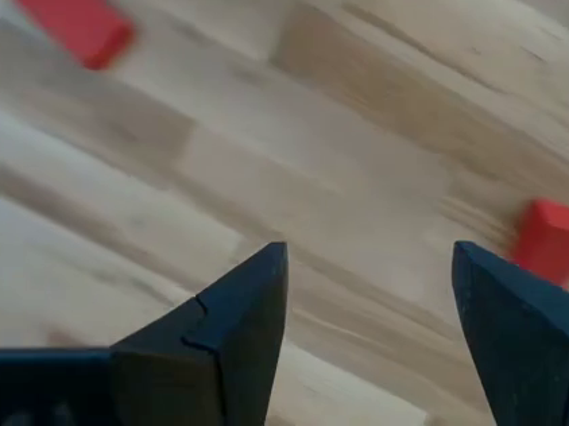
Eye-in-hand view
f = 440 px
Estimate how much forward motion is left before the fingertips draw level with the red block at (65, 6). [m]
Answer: 0.142
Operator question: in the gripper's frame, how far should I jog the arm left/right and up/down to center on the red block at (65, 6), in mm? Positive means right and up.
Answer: -147, 63
